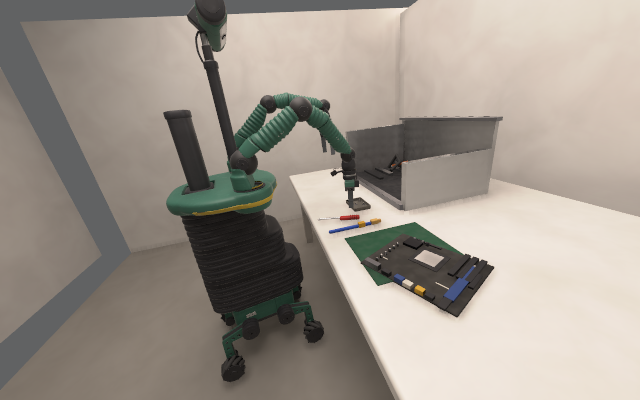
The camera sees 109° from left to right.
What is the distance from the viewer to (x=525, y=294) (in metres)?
0.653

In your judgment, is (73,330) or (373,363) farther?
(73,330)

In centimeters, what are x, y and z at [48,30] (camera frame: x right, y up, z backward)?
(-224.6, 140.2, -189.9)

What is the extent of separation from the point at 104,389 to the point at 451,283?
6.011 feet

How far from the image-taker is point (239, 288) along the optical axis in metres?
1.173

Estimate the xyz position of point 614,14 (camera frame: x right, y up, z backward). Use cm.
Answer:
(137.2, 86.4, -107.0)

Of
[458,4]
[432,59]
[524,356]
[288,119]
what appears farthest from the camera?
[432,59]

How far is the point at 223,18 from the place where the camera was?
0.784m

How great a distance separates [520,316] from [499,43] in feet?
6.028

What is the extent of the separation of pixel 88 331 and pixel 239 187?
1802 mm

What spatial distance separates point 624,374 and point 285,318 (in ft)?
3.807

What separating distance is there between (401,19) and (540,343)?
3.040 meters

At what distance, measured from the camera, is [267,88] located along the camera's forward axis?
2.423m

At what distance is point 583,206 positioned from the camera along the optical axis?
42.04 inches

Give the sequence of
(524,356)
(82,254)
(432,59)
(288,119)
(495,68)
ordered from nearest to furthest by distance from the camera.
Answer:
(524,356) → (288,119) → (495,68) → (432,59) → (82,254)

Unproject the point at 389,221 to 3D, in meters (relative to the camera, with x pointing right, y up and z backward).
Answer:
(0.346, -0.107, -1.143)

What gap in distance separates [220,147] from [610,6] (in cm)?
285.0

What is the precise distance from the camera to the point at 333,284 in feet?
5.885

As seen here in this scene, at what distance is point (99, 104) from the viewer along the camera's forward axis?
213.4cm

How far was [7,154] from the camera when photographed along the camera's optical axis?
1.895m

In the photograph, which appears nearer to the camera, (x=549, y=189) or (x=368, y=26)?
(x=549, y=189)

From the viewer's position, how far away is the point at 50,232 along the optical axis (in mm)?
2122

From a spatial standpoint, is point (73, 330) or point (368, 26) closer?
point (73, 330)
